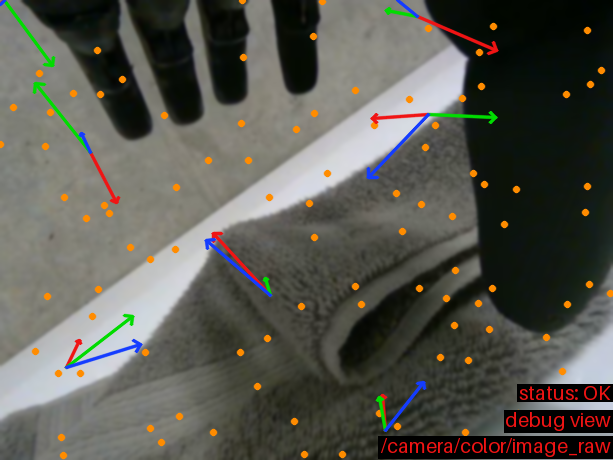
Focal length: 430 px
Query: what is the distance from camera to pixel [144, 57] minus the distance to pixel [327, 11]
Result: -13.4 cm
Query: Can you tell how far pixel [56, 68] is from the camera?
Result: 54.5 cm
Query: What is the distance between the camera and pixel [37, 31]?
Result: 53.2 cm
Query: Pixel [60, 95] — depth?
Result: 54.9 cm
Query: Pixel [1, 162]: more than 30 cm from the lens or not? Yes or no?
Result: yes
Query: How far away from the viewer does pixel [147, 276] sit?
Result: 52.7 cm
